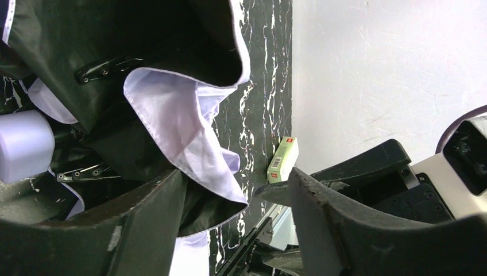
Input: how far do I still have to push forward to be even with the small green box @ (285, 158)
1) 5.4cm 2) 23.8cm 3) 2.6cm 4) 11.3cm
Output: 2
